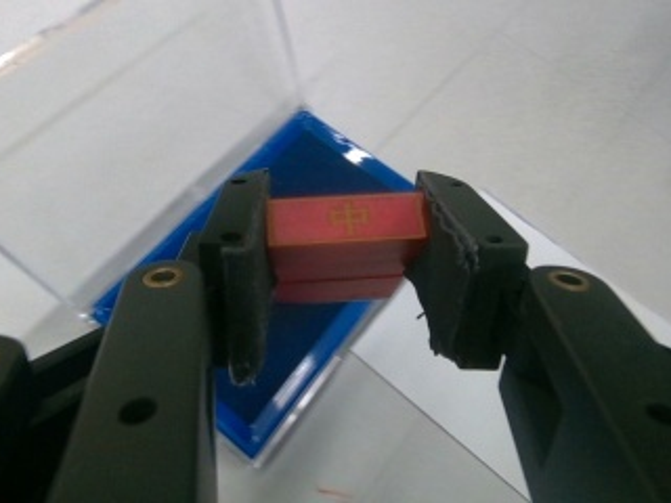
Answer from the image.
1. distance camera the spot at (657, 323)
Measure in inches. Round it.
I'd estimate 9 in.
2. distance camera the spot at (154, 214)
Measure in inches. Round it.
I'd estimate 8 in.
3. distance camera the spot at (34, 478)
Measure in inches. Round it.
I'd estimate 2 in.
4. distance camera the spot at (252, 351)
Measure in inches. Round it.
I'd estimate 3 in.
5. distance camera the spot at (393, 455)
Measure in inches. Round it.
I'd estimate 7 in.
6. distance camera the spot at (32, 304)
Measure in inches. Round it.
I'd estimate 7 in.
